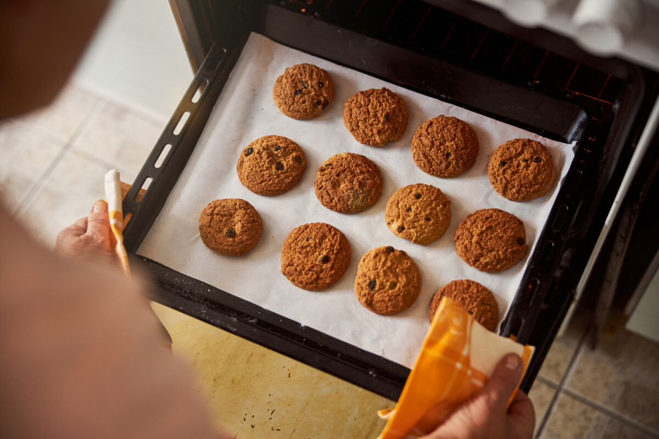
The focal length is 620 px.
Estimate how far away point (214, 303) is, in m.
0.593
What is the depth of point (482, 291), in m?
0.587
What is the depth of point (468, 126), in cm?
63.9
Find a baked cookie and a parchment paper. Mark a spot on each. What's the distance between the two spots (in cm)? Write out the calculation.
Baked cookie: pixel (315, 256), depth ≈ 61.3 cm
Parchment paper: pixel (302, 204), depth ≈ 65.4 cm
Difference in the image plane ≈ 5.4 cm
Depth difference = 65.4 − 61.3 = 4.1 cm
Straight-line distance = √(difference in the image plane² + depth difference²) = √(5.4² + 4.1²) = 6.8 cm
